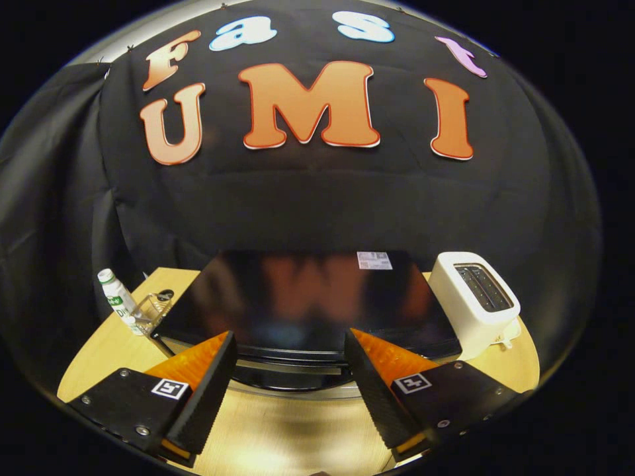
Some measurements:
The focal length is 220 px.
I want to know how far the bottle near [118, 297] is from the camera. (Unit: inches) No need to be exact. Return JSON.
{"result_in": 10}
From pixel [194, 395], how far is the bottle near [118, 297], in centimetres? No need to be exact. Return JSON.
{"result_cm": 35}
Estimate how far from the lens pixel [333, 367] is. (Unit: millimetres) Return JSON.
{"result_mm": 139}
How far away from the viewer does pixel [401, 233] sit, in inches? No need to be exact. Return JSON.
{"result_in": 23}
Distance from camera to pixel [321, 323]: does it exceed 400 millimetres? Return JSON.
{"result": false}
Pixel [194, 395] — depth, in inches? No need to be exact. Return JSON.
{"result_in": 2}
